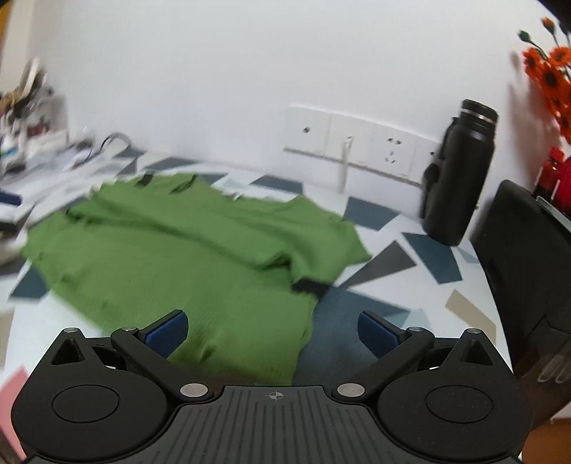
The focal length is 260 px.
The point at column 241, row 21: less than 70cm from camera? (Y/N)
Y
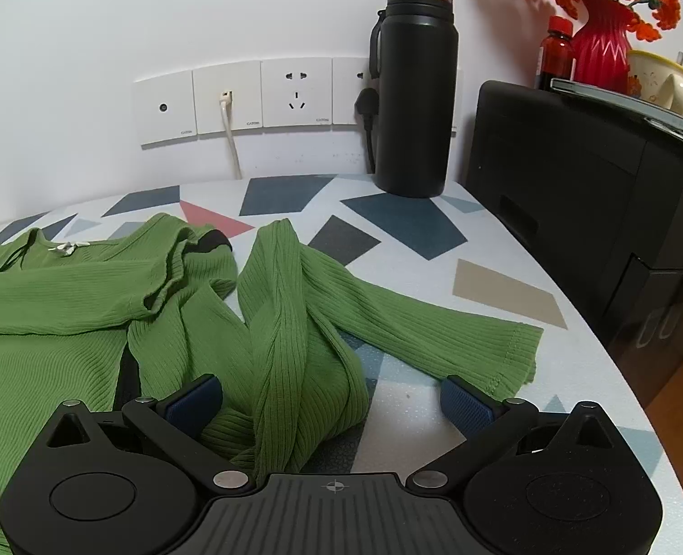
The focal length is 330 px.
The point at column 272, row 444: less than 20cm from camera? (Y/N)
Y
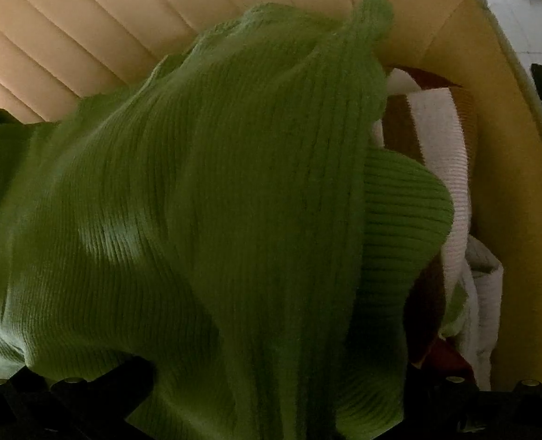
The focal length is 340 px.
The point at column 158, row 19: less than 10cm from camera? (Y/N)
N
